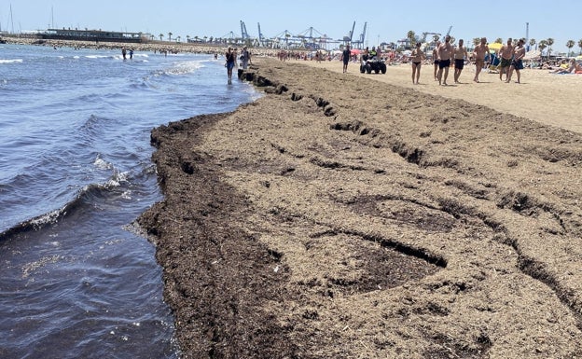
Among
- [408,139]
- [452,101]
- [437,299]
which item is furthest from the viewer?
[452,101]

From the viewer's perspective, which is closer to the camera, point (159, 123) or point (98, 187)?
point (98, 187)

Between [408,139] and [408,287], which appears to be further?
[408,139]

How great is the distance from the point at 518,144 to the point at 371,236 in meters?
3.99

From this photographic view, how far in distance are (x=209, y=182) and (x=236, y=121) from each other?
4.89m

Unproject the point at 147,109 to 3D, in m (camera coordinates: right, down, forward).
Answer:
(-5.18, -2.53, 16.95)

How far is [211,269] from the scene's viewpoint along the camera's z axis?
427 centimetres

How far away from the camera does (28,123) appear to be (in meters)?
13.5

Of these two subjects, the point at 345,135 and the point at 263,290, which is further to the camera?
the point at 345,135

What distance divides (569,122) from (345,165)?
4955 millimetres

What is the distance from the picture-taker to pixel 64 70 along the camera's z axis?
122 feet

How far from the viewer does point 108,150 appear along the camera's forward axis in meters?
10.4

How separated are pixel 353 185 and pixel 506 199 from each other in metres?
1.86

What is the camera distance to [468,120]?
30.2ft

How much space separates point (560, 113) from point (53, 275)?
10230 mm

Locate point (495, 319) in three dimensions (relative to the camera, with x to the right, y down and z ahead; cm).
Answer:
(144, 99, 330)

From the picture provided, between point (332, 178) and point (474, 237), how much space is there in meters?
2.38

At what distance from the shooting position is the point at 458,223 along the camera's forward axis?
505 centimetres

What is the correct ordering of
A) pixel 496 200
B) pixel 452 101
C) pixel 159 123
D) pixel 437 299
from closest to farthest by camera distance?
1. pixel 437 299
2. pixel 496 200
3. pixel 452 101
4. pixel 159 123

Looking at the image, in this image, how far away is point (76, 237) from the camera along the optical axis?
18.7ft

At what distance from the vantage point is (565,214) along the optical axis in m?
4.81

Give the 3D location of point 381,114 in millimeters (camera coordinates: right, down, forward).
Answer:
(2118, -1536, 11031)

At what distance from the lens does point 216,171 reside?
7320mm
